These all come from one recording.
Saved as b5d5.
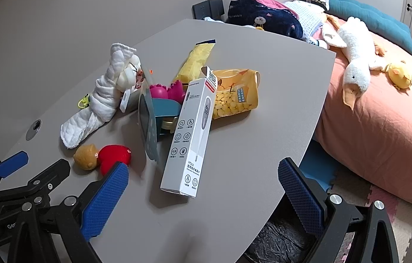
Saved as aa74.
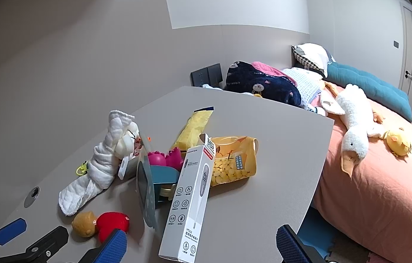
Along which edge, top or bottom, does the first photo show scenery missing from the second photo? Bottom.
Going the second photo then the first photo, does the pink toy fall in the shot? No.
